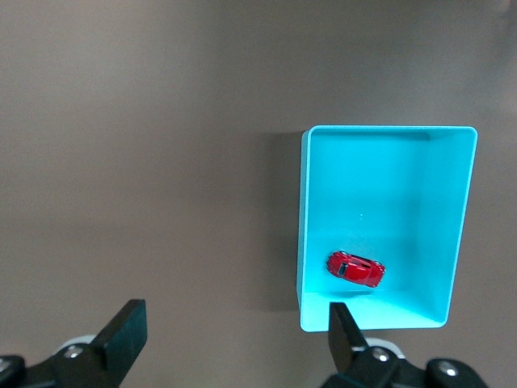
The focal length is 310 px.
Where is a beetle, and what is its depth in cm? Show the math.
Pixel: (358, 270)
Endpoints: (328, 260), (381, 277)
Size in pixels = √((381 − 328)² + (277 − 260)²) = 56 px
Actual size ≈ 9.2 cm
Depth = focal length × actual size / size in pixels = 310 × 9.2 / 56 = 50.9 cm
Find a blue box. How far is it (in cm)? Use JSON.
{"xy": [384, 189], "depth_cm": 53.4}
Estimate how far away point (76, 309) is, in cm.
55.7
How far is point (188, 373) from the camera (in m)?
0.59
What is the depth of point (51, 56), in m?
0.47
